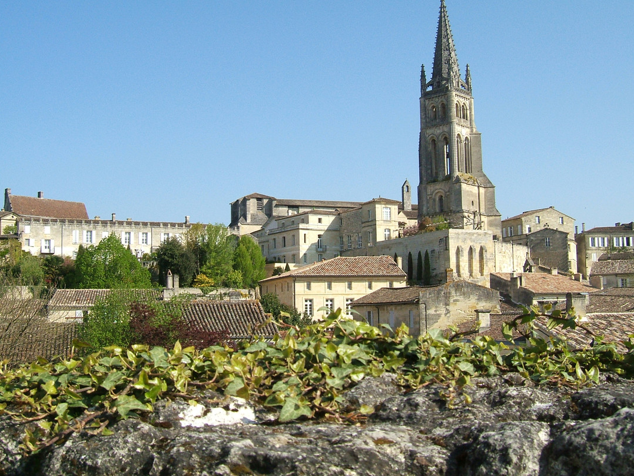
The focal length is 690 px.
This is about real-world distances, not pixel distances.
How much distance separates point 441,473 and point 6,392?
6.98 ft

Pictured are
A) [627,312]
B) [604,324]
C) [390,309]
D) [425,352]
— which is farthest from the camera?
[390,309]

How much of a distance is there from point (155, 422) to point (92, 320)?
27894 millimetres

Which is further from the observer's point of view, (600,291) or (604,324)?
(600,291)

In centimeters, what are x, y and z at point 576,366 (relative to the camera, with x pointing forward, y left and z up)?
(349, -130, -65)

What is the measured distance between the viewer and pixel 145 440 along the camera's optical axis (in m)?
2.89

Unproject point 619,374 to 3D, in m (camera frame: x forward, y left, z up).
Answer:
(3.60, -1.57, -0.71)

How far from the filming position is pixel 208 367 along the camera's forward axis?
134 inches

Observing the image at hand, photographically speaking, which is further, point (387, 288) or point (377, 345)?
point (387, 288)

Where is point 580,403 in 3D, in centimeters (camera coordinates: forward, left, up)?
(310, -118, -74)

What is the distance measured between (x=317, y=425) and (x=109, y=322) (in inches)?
1097

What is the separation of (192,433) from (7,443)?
0.88 metres

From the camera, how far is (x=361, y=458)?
267 centimetres

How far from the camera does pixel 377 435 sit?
2861 mm

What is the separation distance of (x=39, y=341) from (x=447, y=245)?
50.1 meters

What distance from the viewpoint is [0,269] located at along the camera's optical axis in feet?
184

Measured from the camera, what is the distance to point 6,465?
302 centimetres

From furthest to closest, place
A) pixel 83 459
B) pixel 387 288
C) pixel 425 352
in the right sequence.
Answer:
pixel 387 288, pixel 425 352, pixel 83 459

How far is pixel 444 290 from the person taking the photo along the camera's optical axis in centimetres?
3487

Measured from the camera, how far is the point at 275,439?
2.82 m

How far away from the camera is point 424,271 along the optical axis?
70932 millimetres

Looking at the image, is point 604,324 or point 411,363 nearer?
point 411,363

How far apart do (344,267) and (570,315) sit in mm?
50941
